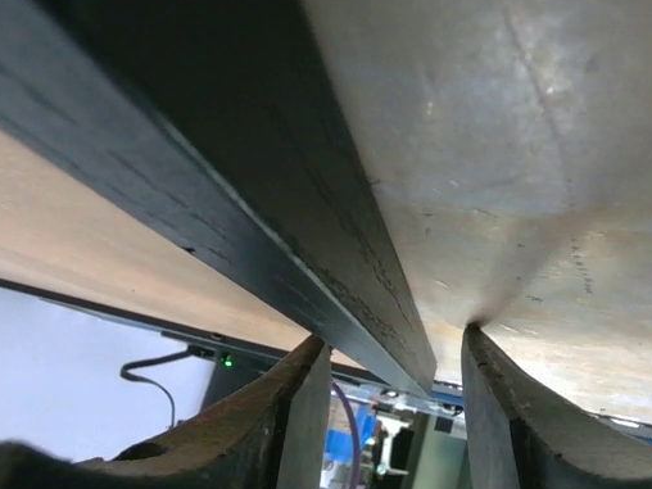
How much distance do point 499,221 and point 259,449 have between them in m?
0.041

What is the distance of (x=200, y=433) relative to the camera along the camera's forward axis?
78mm

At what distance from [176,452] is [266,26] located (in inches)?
1.94

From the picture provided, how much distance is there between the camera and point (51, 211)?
0.124m

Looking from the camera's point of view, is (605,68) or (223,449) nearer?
(605,68)

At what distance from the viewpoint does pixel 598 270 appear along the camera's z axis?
0.233ft

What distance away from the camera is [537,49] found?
34mm

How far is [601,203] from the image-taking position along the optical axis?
0.171 ft

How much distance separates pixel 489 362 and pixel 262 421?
4.7cm

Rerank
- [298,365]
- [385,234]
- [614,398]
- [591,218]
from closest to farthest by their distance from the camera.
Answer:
[591,218] → [385,234] → [298,365] → [614,398]

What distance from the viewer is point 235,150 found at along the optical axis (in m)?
0.041

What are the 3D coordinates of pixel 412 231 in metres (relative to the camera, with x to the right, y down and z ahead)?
(0.013, -0.002, 0.079)

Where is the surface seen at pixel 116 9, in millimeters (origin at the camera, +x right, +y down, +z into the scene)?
(-10, -12, 30)

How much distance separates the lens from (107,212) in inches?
4.39

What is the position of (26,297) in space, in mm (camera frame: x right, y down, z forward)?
(-328, 59, 669)

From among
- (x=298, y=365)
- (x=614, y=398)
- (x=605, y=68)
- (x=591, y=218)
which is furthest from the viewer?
(x=614, y=398)

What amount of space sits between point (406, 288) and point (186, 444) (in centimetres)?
5.3

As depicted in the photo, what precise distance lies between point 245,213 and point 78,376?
2.458ft

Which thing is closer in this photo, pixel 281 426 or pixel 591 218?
pixel 591 218

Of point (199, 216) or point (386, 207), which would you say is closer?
point (199, 216)

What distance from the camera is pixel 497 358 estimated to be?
10.7 centimetres

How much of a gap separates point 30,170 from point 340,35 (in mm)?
73

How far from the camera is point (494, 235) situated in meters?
0.070
